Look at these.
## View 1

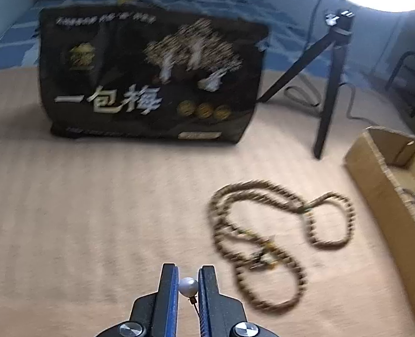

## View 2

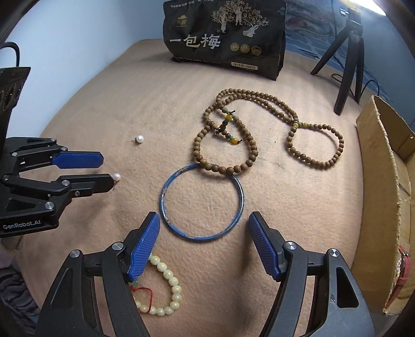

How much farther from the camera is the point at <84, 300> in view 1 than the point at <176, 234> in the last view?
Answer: 6.5 cm
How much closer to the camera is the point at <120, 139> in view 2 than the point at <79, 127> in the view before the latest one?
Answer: 11.6 cm
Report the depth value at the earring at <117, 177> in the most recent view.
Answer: approx. 15.1 cm
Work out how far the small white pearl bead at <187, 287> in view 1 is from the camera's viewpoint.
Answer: approx. 11.4 cm
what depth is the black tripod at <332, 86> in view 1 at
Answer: approx. 35.0 cm
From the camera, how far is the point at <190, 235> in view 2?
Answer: approx. 12.0 cm
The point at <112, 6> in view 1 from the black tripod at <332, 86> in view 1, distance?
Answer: approx. 28.2 cm
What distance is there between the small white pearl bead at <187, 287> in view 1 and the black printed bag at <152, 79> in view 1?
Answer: approx. 22.9 cm
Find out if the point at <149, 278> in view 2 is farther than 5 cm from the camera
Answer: yes
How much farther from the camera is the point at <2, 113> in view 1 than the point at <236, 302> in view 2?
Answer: 21.7 cm
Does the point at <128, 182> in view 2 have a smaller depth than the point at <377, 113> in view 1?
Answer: yes
